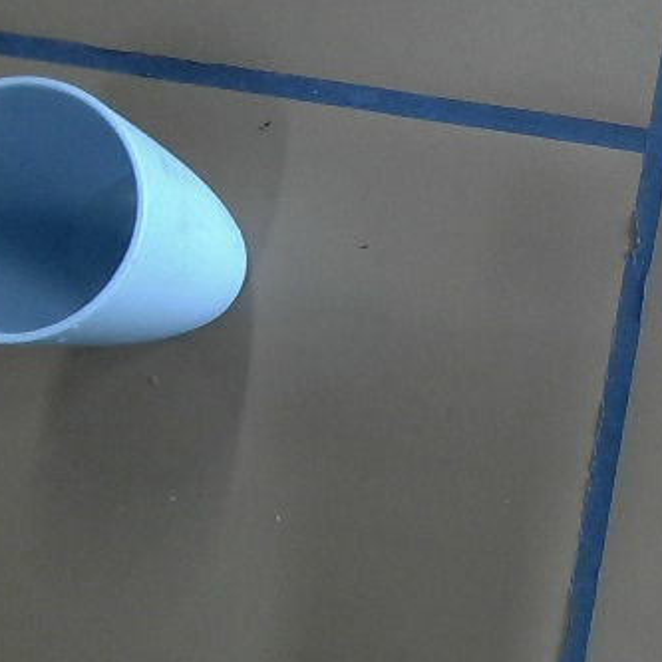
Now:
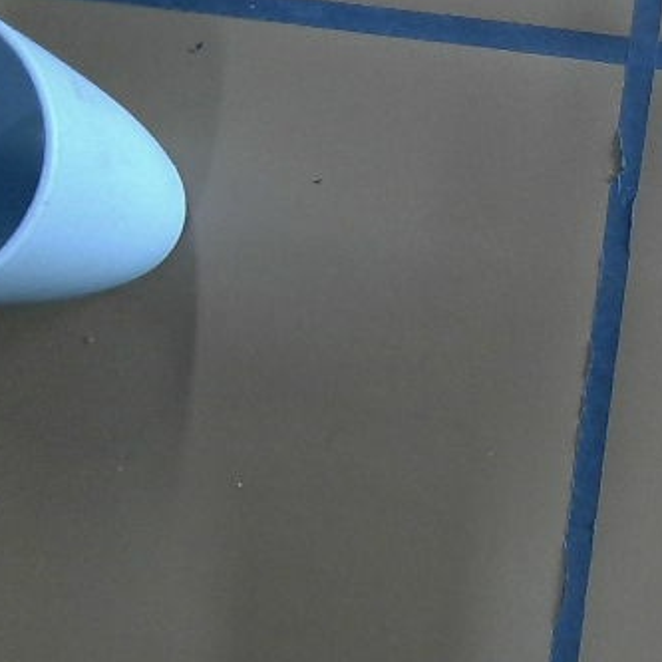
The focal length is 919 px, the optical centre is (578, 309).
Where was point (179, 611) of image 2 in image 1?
[216, 633]
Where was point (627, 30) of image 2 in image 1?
[646, 122]
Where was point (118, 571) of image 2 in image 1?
[163, 593]
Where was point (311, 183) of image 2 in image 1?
[357, 249]
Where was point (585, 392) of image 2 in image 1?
[595, 448]
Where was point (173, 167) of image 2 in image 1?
[239, 232]
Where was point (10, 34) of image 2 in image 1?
[108, 113]
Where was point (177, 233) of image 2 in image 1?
[237, 289]
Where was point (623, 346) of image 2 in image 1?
[631, 407]
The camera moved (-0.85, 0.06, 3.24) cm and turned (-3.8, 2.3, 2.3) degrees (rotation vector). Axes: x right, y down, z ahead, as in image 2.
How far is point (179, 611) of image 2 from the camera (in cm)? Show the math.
In image 1: (216, 633)
Lens distortion: small
Corrected for the turn = (216, 633) rotated by (3.8, -2.3, -2.3) degrees = (193, 585)
Disparity in y = 585 - 611 = -26 px
Pixels from centre = 585 - 309 = 276 px
Depth = (focal length * move down - pixels from centre * move ahead) / disparity = (919 * 0.06 - 276 * 3.24) / (-26) = (55.14 - 894.24) / (-26) = -839.1 / (-26) = 32.3 cm
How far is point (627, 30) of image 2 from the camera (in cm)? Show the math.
In image 1: (646, 122)
Lens distortion: small
Corrected for the turn = (646, 122) rotated by (3.8, -2.3, -2.3) degrees = (601, 56)
Disparity in x = 601 - 627 = -26 px
Pixels from centre = 601 - 578 = 23 px
Depth = (focal length * move right - pixels from centre * move ahead) / disparity = (919 * (-0.85) - 23 * 3.24) / (-26) = (-781.15 - 74.52) / (-26) = -855.67 / (-26) = 32.9 cm
